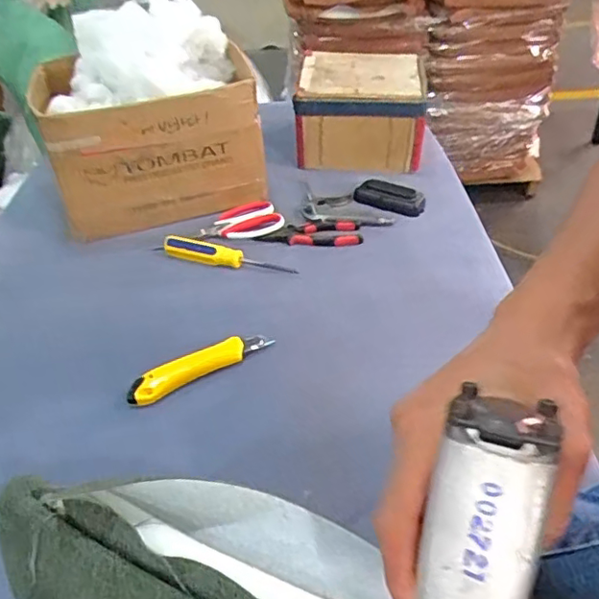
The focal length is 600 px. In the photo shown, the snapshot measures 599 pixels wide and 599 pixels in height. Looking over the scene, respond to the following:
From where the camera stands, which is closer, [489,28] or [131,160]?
[131,160]

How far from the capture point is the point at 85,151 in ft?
2.69

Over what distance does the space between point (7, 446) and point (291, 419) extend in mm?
283

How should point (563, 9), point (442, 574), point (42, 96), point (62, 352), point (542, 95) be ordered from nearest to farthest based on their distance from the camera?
point (442, 574) → point (62, 352) → point (42, 96) → point (563, 9) → point (542, 95)

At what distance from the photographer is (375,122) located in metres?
0.98

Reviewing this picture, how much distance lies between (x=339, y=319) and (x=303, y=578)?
457 mm

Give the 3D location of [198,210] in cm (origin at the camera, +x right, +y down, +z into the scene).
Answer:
(-15.8, -13.9, 93.1)

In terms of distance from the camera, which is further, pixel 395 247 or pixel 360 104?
pixel 360 104

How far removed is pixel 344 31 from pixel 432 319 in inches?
61.67

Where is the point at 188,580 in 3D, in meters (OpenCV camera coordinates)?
(-0.054, 0.138, 0.291)

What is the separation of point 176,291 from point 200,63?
39.6cm

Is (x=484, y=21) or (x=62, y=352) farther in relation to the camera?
(x=484, y=21)

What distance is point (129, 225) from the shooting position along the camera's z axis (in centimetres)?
90.7

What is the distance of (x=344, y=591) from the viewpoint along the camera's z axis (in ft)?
0.98

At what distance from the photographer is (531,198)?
7.951 ft

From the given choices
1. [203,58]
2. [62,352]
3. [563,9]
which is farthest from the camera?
[563,9]

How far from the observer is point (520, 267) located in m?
2.01

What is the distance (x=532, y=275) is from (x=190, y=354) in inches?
17.36

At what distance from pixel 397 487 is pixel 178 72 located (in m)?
0.80

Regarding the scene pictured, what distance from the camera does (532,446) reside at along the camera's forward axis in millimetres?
208

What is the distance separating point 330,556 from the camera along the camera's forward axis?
1.021 feet

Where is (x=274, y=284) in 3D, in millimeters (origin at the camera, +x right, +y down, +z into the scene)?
(-33, -20, 784)

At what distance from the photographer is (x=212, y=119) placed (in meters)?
0.85
